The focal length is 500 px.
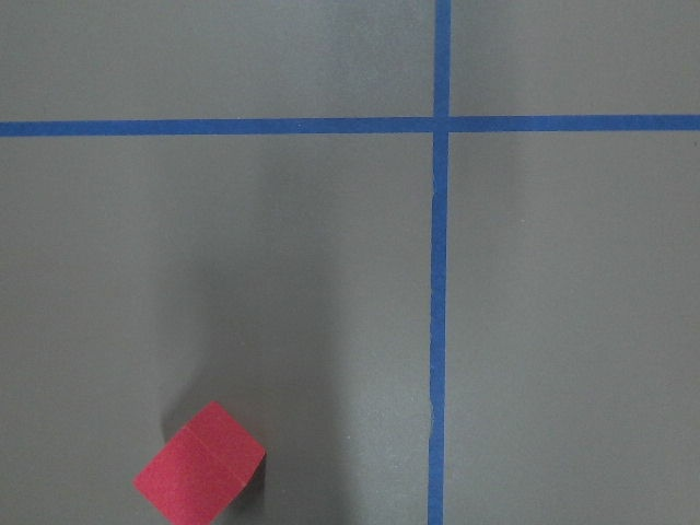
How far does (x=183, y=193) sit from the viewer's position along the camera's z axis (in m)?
0.342

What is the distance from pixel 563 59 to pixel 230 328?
28.1cm

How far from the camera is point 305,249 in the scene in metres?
0.338

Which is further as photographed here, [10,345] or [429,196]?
[10,345]

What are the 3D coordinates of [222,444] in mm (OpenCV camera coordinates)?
(-79, 114, 313)

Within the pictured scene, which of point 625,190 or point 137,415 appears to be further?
point 137,415

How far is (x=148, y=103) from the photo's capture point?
340mm

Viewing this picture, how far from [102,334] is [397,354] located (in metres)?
0.204

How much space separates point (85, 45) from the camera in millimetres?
341

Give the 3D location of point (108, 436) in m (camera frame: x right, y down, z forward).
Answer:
(-0.169, 0.124, 0.352)

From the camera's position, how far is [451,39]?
32.6cm

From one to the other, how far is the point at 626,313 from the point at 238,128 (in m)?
0.282

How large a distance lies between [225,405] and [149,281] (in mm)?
100

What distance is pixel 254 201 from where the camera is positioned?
339 mm

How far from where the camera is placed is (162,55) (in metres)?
0.338

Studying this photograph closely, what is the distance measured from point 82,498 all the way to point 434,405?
25.7 centimetres

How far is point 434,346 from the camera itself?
336 mm

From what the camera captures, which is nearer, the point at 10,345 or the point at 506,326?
the point at 506,326

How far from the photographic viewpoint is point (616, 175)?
1.061 feet

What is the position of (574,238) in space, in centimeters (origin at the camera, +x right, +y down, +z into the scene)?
(14.6, -1.4, 32.7)

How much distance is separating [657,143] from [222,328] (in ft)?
1.013
